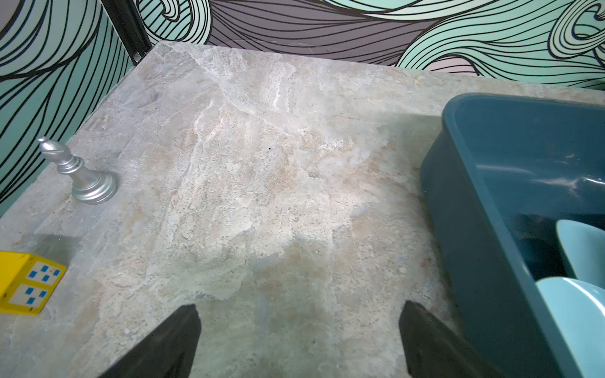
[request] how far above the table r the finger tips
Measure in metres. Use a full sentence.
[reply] The tool tip's height over the table is 0.06m.
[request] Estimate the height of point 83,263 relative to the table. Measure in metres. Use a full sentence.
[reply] Measured up from the table, point 83,263 is at 0.00m.
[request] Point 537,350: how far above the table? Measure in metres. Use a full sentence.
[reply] Relative to the table, the height of point 537,350 is 0.06m.
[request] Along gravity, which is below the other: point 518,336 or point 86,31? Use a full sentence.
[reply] The one that's lower is point 86,31.
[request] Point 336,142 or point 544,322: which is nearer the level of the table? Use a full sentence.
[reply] The one that's lower is point 336,142.
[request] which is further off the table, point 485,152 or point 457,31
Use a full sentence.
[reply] Of point 485,152 and point 457,31, point 457,31 is higher.
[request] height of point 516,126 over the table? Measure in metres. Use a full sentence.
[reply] Point 516,126 is 0.05m above the table.
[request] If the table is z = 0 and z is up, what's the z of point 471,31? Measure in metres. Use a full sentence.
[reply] Point 471,31 is 0.04m above the table.
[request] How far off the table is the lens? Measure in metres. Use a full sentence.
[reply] The lens's height over the table is 0.16m.
